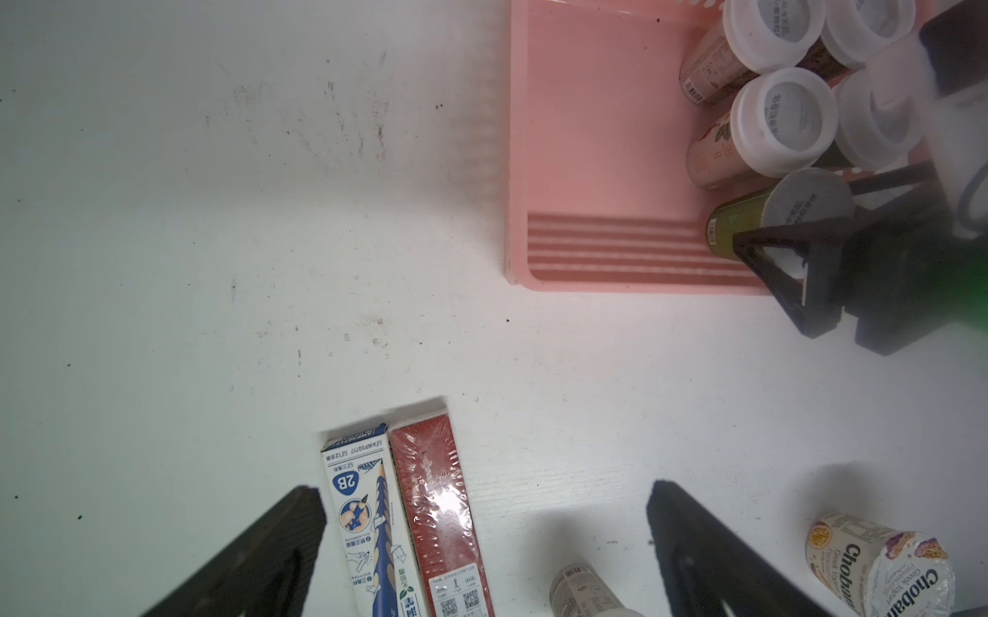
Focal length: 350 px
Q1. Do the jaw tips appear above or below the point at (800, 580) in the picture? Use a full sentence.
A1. In the picture, the jaw tips are above the point at (800, 580).

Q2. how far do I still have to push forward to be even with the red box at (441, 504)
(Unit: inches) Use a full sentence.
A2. The forward offset of the red box at (441, 504) from the gripper's fingertips along the approach axis is 4.3 inches.

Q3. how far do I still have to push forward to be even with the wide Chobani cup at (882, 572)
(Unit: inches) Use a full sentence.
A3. The forward offset of the wide Chobani cup at (882, 572) from the gripper's fingertips along the approach axis is 3.8 inches.

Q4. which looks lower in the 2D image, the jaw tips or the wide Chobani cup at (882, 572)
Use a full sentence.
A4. The wide Chobani cup at (882, 572) is lower in the 2D image.

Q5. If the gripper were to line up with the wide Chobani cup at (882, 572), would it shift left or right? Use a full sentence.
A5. From the hand's current position, the wide Chobani cup at (882, 572) is to the right.

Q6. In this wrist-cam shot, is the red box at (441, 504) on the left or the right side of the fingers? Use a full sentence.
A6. To grasp the red box at (441, 504), the jaws have to slide left.

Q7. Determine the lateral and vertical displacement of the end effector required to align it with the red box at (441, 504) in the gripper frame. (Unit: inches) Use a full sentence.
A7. The in-plane displacement from the gripper axis to the red box at (441, 504) amounts to 1.4 inches to the left and 6.3 inches down.

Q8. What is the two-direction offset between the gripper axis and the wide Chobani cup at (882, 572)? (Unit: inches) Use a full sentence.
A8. Aligning the claw with the wide Chobani cup at (882, 572) in the tool frame takes 12.7 inches to the right and 8.7 inches down.

